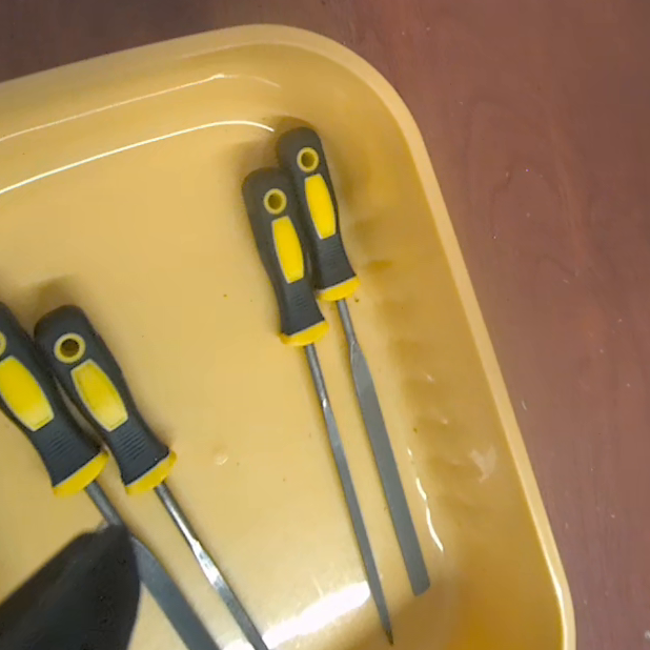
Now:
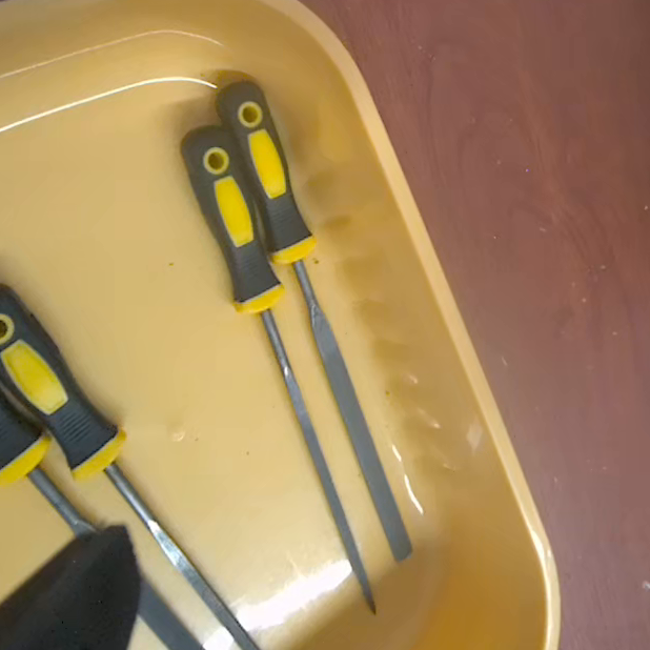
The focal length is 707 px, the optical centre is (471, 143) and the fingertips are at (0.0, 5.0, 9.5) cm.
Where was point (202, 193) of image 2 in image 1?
[259, 230]
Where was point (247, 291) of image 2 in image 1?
[293, 325]
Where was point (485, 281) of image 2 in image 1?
[510, 327]
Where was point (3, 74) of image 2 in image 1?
[89, 111]
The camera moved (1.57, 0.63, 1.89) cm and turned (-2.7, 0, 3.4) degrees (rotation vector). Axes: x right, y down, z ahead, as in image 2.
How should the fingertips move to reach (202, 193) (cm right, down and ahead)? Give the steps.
Same point in image 1: (259, 230)
Lens distortion: small
Without the rotation = (259, 230) rotated by (2.7, 0, -3.4) degrees = (265, 209)
Shift in x = 265 − 202 = 63 px
Pixels from centre = 265 − 471 = -206 px
Depth = (focal length × move right − pixels from centre × move ahead) ÷ shift = (707 × 1.57 − (-206) × 1.89) ÷ 63 = (1109.99 − (-389.34)) ÷ 63 = 1499.33 ÷ 63 = 23.8 cm
Right of the camera = (x − centre x) × depth ÷ focal length = (202 − 471) × 23.8 ÷ 707 = -9.1 cm
Down from the camera = (y − centre y) × depth ÷ focal length = (193 − 143) × 23.8 ÷ 707 = 1.7 cm
Offset = (right, down, depth) − fingertips = (-9.1, 1.7, 23.8) − (0.0, 5.0, 9.5) = (-9.1, -3.3, 14.3) cm
Between the fingers? no
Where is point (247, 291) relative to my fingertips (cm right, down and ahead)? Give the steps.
Same point in image 1: (293, 325)
Lens distortion: small
Without the rotation = (293, 325) rotated by (2.7, 0, -3.4) degrees = (305, 300)
Shift in x = 305 − 247 = 58 px
Pixels from centre = 305 − 471 = -166 px
Depth = (focal length × move right − pixels from centre × move ahead) ÷ shift = (707 × 1.57 − (-166) × 1.89) ÷ 58 = (1109.99 − (-313.74)) ÷ 58 = 1423.73 ÷ 58 = 24.5 cm
Right of the camera ≈ -7.7 cm
Down from the camera ≈ 4.8 cm
Offset = (right, down, depth) − fingertips = (-7.7, 4.8, 24.5) − (0.0, 5.0, 9.5) = (-7.7, -0.2, 15.0) cm
Between the fingers? no
